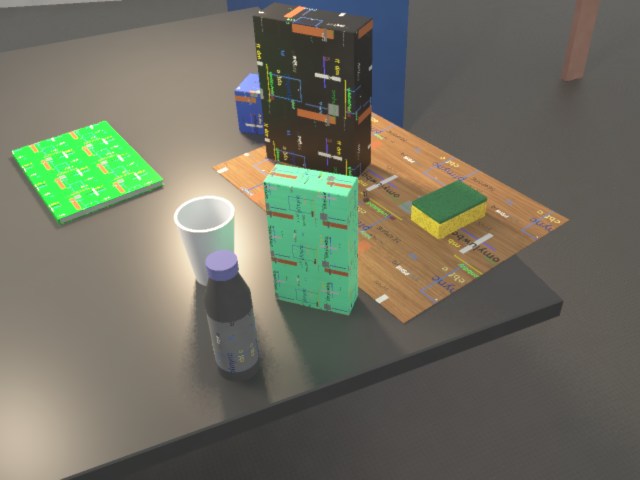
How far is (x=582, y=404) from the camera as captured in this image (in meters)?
1.49

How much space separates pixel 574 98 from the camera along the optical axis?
261.8 cm

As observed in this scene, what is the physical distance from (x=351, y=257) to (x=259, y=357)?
0.479 feet

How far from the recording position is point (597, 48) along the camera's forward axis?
2982mm

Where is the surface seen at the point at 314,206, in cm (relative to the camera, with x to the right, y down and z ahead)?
(-0.6, -3.4, 68.2)

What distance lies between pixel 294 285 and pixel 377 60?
1588 mm

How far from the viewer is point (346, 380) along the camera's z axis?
2.286 ft

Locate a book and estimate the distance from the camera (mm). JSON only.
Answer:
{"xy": [85, 171], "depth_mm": 1010}

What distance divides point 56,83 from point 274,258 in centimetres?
77.5

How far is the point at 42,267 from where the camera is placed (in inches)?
33.56

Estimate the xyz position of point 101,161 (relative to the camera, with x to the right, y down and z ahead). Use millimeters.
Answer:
(-339, -122, 1031)

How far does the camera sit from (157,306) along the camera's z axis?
2.587 ft

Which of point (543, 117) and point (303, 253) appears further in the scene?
point (543, 117)

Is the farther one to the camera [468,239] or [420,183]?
[420,183]

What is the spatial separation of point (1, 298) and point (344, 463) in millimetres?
830

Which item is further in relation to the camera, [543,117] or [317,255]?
[543,117]

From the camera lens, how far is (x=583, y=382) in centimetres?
153.3

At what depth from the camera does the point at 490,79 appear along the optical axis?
9.108 ft
